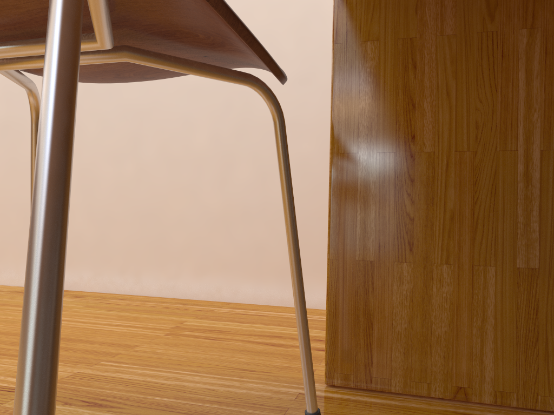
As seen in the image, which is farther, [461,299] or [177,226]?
[177,226]

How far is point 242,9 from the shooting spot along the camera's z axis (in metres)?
1.32

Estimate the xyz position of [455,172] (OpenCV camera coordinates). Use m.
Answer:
(0.22, -0.04, 0.60)

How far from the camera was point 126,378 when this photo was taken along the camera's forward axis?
25.6 inches

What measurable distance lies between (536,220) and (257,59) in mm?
404

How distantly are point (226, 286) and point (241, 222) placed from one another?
0.58 ft

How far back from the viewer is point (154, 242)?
4.49 feet

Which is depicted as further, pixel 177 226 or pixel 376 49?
pixel 177 226

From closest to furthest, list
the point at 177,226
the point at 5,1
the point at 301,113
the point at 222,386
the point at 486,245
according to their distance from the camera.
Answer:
the point at 5,1 → the point at 486,245 → the point at 222,386 → the point at 301,113 → the point at 177,226

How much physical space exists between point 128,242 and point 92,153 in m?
0.29

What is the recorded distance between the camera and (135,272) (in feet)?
4.53

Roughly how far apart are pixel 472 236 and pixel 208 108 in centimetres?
91

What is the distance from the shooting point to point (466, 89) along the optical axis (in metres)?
0.60

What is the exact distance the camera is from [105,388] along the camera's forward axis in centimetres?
61

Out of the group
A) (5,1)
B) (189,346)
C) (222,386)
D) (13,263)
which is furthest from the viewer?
(13,263)

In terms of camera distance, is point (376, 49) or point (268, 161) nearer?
point (376, 49)

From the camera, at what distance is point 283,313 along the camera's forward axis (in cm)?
116

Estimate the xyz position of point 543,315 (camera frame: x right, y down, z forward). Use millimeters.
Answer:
(318, 128, 571)

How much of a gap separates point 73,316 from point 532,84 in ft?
3.18

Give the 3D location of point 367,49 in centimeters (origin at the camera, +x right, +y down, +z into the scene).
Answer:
(12, -21, 64)

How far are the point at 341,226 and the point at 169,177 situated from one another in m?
0.83

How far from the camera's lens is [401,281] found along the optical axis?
24.3 inches

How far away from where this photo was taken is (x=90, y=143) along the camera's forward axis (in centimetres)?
144
